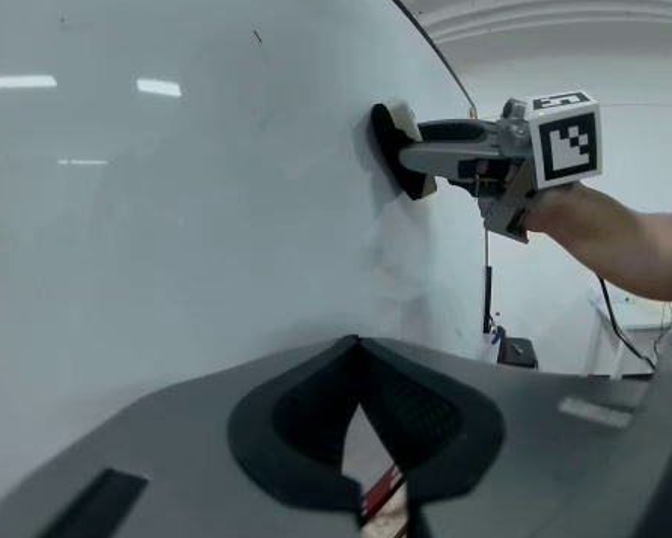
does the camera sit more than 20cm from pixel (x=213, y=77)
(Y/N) N.
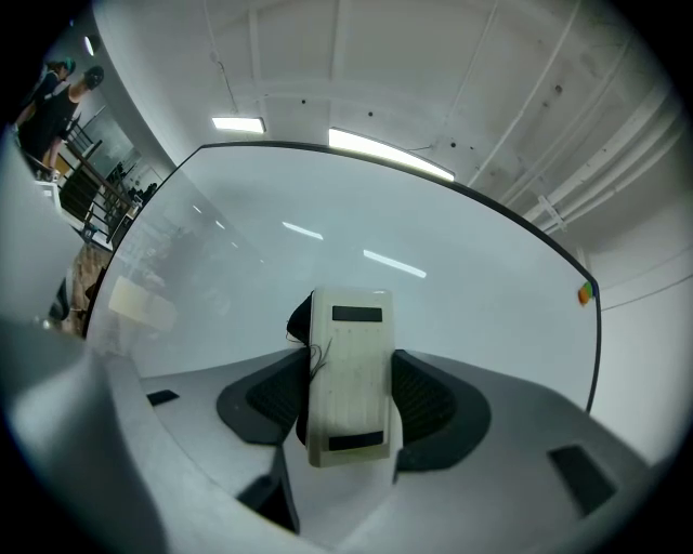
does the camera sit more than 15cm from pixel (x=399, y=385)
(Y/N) N.
